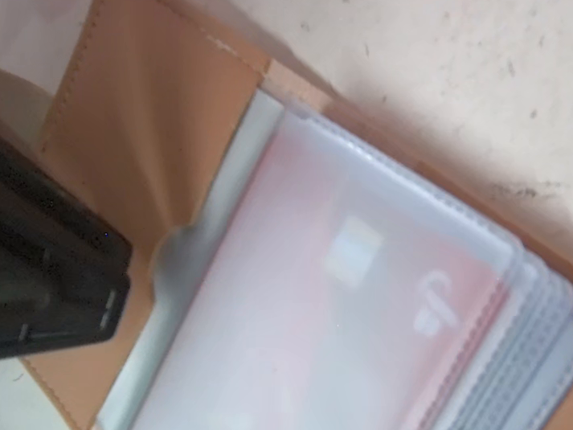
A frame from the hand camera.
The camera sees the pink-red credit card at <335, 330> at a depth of 98 mm.
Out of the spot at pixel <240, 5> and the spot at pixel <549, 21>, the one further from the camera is the spot at pixel <240, 5>.
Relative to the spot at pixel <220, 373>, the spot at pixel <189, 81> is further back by 25 mm.
